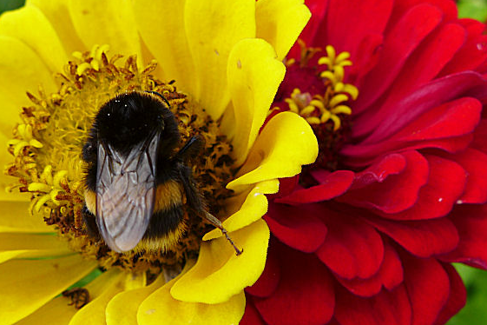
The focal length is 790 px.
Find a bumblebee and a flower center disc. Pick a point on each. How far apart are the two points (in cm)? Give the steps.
Bumblebee: at (141, 175), depth ≈ 10.4 cm
Flower center disc: at (68, 169), depth ≈ 11.1 cm
Difference in the image plane ≈ 1.1 cm
Depth difference = 11.1 - 10.4 = 0.7 cm
Straight-line distance = sqrt(difference in the image plane^2 + depth difference^2) = sqrt(1.1^2 + 0.7^2) = 1.3 cm
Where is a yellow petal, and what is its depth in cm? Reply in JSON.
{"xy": [3, 294], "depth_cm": 10.2}
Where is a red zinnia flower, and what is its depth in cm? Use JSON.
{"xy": [376, 168], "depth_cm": 9.5}
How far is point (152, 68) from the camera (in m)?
0.110
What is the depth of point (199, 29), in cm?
10.3
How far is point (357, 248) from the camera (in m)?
0.094
